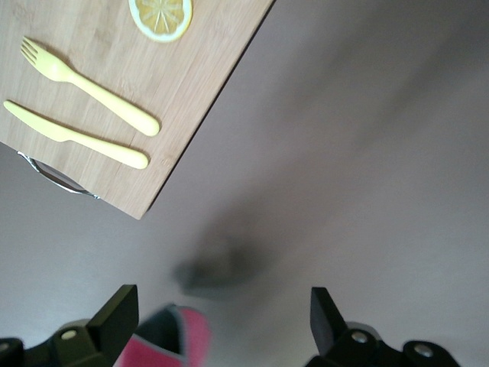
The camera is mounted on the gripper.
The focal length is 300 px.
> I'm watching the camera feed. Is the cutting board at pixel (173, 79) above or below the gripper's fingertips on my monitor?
Above
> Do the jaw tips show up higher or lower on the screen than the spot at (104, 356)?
Higher
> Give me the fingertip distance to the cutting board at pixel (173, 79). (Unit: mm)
Approximately 224 millimetres
